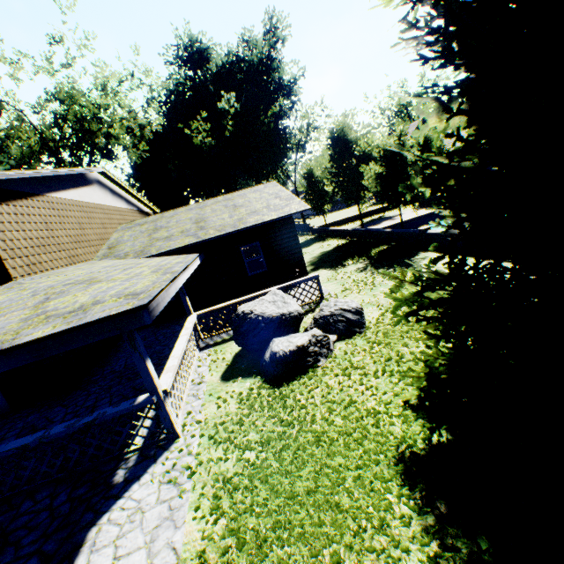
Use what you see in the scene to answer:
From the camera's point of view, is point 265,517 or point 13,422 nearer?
point 265,517

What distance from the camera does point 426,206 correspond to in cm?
2844

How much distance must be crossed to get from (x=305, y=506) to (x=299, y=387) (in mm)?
2534

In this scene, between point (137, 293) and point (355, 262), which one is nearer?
point (137, 293)

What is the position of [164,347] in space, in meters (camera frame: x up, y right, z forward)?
(-2.58, -4.62, 11.07)

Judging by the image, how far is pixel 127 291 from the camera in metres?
5.58

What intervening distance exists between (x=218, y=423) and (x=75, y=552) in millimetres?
2616

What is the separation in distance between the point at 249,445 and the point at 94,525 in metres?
2.57

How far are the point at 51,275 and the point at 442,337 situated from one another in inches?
438

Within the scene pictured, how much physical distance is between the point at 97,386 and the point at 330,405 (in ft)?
26.8

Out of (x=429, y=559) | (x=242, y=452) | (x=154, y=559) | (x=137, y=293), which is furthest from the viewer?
(x=137, y=293)

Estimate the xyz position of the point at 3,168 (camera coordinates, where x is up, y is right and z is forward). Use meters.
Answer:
(9.48, -23.35, 23.61)

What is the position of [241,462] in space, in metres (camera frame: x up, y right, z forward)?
(-2.99, -0.68, 4.68)

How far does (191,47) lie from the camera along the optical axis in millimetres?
48594

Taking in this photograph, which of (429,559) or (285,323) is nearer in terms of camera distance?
(429,559)

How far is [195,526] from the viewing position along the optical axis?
3.92 m

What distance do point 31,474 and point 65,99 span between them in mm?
32280

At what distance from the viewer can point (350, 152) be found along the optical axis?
2134 centimetres

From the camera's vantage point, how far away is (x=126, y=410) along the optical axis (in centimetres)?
534

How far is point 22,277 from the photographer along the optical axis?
29.6 feet

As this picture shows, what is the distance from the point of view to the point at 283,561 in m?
3.17

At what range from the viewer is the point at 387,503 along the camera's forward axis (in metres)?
3.46

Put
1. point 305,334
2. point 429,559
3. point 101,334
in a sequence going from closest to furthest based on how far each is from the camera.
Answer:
point 429,559, point 101,334, point 305,334
